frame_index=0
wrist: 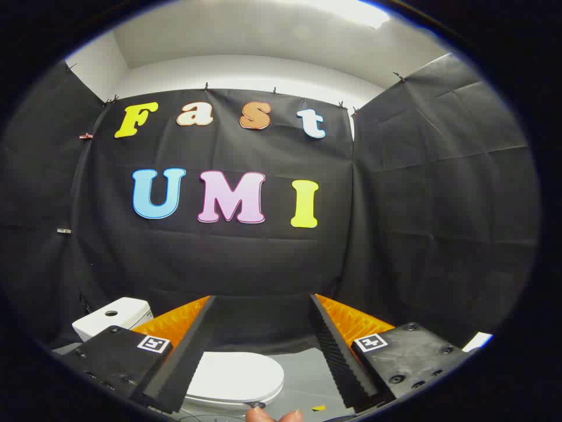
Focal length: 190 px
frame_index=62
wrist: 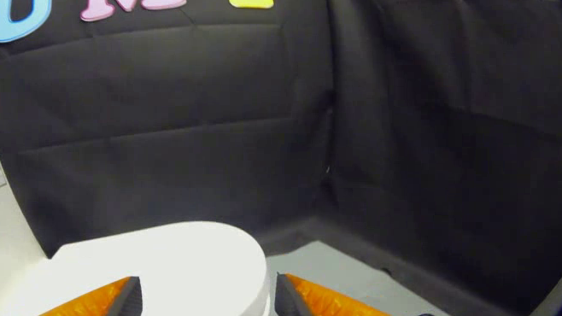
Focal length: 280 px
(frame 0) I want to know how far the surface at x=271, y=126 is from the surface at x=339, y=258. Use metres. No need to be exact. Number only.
1.05
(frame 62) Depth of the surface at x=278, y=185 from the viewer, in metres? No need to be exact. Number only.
1.12
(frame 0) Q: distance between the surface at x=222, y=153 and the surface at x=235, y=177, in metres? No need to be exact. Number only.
0.18
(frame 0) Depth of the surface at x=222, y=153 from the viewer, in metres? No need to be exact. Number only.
0.99
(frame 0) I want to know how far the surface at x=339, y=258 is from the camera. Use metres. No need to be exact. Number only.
1.12
